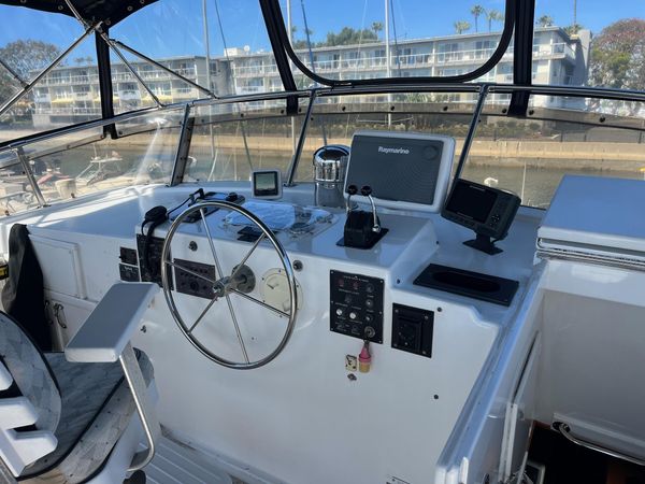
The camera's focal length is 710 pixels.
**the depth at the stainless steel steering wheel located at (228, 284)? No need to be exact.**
about 239 cm

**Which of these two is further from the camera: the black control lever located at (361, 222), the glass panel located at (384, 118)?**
the glass panel

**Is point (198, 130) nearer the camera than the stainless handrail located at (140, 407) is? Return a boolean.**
false

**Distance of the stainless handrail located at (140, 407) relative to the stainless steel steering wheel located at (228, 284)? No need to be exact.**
about 53 cm

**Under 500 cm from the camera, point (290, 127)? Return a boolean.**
true

